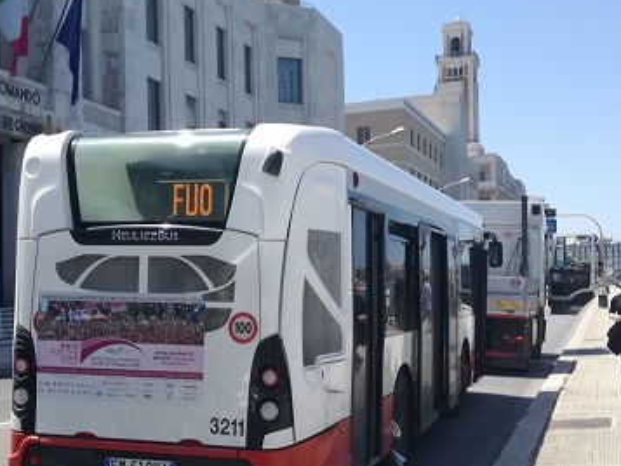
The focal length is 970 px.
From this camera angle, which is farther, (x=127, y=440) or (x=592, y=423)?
(x=592, y=423)

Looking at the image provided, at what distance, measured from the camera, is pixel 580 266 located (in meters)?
54.6

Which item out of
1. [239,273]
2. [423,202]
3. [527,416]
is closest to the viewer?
[239,273]

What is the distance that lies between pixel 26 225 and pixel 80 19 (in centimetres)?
2680

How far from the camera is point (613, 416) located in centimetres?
1213

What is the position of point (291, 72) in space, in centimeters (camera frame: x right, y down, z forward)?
(-116, -969, 5887)

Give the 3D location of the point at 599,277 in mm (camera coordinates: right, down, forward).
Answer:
(19817, 3058, 66763)

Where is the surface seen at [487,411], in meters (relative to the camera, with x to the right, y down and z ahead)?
(2.55, 2.57, 13.92)

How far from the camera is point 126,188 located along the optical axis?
22.5ft

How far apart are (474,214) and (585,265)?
4561cm

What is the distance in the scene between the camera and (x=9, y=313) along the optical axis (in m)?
31.4

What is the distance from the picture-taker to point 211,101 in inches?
1927

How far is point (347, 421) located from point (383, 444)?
119 centimetres

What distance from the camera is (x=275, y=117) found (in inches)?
2231

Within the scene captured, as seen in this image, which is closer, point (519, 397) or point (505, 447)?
point (505, 447)

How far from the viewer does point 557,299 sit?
1917 inches

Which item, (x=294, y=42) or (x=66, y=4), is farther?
(x=294, y=42)

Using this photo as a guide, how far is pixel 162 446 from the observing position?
6525 millimetres

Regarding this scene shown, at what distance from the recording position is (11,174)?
3357cm

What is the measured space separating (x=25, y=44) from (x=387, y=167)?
2318cm

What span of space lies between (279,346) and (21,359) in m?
1.98

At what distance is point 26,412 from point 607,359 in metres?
16.7

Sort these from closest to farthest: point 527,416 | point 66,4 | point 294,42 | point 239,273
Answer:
1. point 239,273
2. point 527,416
3. point 66,4
4. point 294,42
